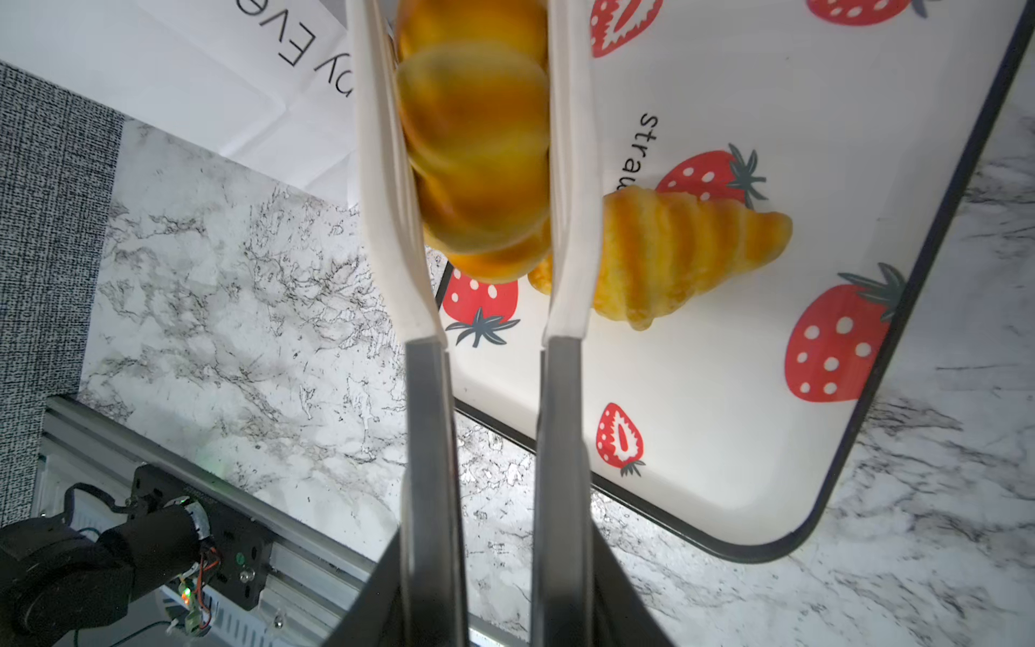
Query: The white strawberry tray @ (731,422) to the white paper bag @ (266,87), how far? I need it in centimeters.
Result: 32.9 cm
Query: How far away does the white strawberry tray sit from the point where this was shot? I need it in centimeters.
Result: 22.5 cm
